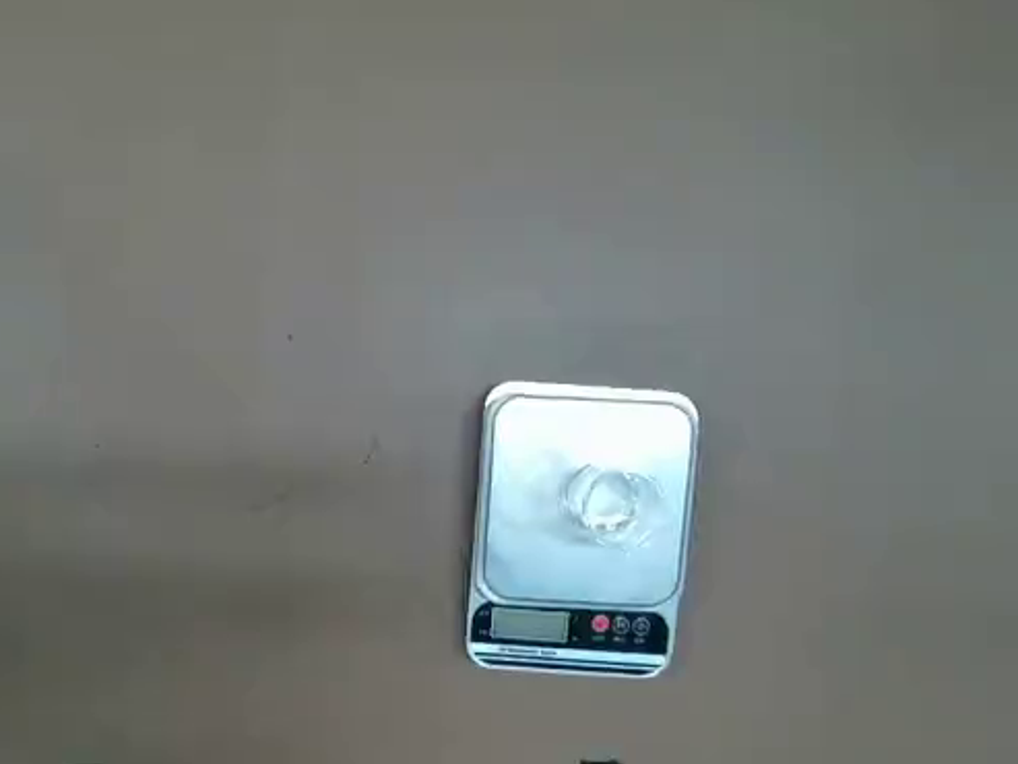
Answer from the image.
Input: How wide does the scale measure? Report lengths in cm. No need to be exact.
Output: about 15 cm
